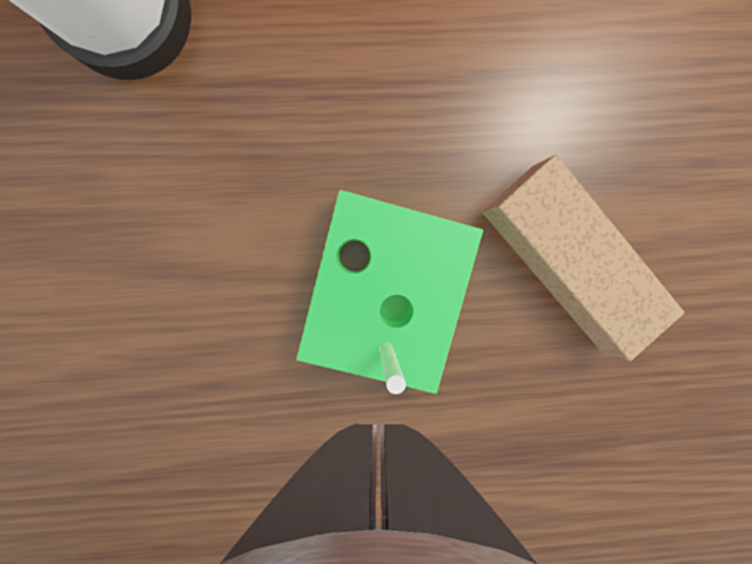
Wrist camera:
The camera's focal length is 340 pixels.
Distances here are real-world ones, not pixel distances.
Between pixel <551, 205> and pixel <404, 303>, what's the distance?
About 11.8 cm

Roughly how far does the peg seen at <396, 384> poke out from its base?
About 6.3 cm

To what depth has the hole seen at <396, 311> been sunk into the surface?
About 2.3 cm

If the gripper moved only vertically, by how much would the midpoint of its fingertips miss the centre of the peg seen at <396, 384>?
About 2.3 cm

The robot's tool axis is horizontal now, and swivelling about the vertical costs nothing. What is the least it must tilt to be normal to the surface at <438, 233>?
About 90 degrees

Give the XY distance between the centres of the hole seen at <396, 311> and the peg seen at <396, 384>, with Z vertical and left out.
About 2.7 cm

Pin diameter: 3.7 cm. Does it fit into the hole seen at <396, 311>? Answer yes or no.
No

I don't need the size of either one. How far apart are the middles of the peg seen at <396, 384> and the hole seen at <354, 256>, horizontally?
About 6.6 cm

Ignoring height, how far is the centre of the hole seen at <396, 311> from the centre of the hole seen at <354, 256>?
About 4.6 cm

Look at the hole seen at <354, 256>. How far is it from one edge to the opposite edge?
About 2.3 cm

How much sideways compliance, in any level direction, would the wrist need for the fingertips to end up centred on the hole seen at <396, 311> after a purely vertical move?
About 2.1 cm

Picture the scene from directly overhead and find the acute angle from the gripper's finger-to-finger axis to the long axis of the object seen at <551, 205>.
About 48 degrees

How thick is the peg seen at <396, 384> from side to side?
About 0.9 cm

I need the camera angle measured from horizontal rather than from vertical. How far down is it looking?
About 84 degrees

